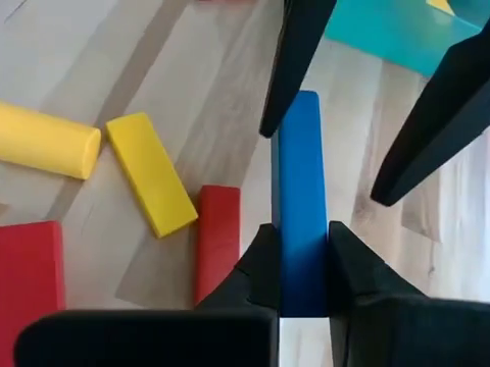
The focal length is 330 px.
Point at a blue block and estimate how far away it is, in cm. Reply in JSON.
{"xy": [299, 220], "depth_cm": 10.1}
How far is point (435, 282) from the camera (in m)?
0.26
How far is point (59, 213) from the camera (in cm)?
18.5
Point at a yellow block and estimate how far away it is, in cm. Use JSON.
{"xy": [161, 194], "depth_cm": 19.3}
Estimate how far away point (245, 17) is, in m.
0.27
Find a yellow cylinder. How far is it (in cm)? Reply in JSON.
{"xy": [7, 133], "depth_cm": 16.3}
